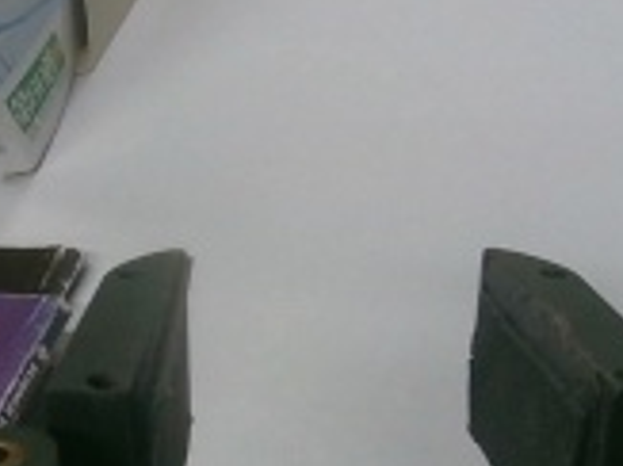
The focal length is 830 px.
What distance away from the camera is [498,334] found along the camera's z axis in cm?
9.1

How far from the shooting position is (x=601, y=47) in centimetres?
24.7

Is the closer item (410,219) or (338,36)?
(410,219)

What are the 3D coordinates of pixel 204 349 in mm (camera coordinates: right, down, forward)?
(-28, 30, 213)

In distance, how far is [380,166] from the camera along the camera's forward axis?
0.241m

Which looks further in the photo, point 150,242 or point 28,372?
point 150,242

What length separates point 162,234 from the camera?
0.824 feet

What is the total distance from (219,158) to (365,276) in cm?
7.8

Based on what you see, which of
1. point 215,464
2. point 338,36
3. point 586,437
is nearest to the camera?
point 586,437

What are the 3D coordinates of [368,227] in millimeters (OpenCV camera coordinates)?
(15, -1, 226)

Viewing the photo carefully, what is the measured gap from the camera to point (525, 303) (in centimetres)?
8.7

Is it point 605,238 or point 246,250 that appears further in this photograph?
point 246,250

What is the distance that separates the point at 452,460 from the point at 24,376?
11.1 cm

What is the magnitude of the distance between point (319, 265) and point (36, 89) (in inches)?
5.57

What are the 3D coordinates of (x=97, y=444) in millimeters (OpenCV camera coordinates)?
(-19, 19, 72)

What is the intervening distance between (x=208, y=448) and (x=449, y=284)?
2.74 inches

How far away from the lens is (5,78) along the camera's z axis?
0.280m

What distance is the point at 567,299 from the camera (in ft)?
0.280

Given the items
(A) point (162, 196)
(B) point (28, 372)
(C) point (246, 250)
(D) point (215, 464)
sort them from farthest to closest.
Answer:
(A) point (162, 196) > (C) point (246, 250) > (B) point (28, 372) > (D) point (215, 464)

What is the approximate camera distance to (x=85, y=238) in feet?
0.855

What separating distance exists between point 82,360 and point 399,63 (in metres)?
0.214

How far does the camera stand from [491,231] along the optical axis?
0.212 metres
